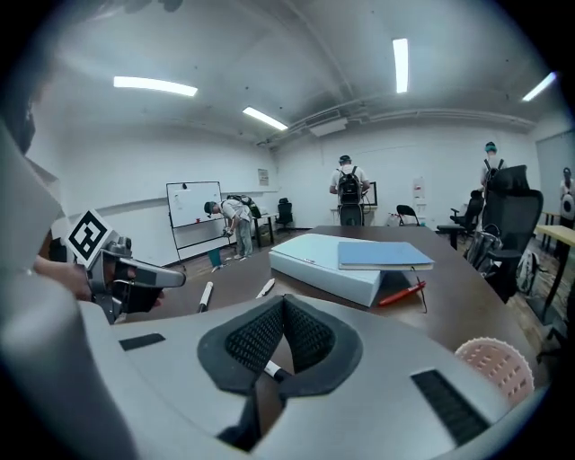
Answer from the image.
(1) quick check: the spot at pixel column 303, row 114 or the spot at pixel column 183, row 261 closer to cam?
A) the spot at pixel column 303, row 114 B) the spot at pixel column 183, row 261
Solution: B)
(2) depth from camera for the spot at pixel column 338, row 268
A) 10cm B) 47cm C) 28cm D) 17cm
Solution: C)
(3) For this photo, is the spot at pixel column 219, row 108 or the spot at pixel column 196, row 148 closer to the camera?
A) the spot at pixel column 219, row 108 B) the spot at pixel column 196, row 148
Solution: A)
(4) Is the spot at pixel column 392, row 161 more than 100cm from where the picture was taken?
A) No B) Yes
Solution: B)
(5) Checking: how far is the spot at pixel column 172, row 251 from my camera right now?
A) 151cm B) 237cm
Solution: B)
